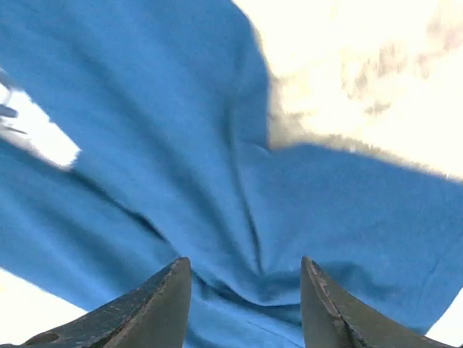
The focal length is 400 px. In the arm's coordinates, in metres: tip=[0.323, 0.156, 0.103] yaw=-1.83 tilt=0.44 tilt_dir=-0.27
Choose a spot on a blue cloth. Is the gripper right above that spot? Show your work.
Blue cloth: at (148, 71)
Spot straight below the gripper: (249, 187)
Offset right in the picture ≈ -0.051 m
Offset up in the picture ≈ 0.064 m
Picture right, in the arm's axes = (cos(yaw), sin(yaw)) = (cos(-1.83), sin(-1.83)) = (-0.256, -0.967)
Picture up, in the arm's axes = (-sin(yaw), cos(yaw)) = (0.967, -0.256)
Move = offset right × picture right + offset up × picture up = -0.051 × (-0.256, -0.967) + 0.064 × (0.967, -0.256) = (0.075, 0.033) m
Goal = tip + move = (0.323, 0.156) + (0.075, 0.033) = (0.398, 0.189) m
Length of the move = √(0.075² + 0.033²) = 0.082 m
Lined up (within 0.02 m)? 0.082 ≥ 0.02, so no
